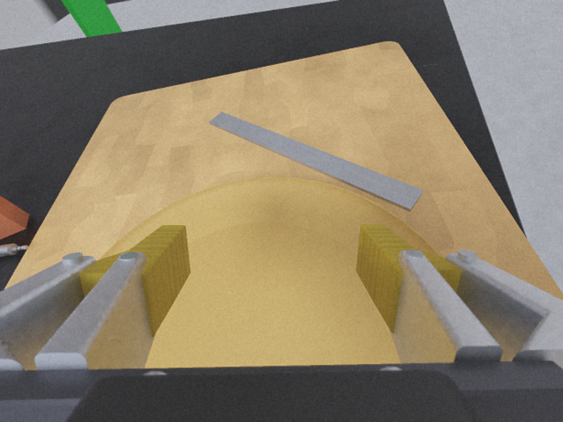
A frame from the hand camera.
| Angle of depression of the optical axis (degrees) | 52 degrees |
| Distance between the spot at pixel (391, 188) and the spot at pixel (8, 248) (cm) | 32.4 cm |
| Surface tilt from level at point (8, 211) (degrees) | 90 degrees |
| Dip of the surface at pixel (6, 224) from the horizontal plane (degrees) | 90 degrees |
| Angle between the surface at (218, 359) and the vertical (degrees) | 90 degrees |
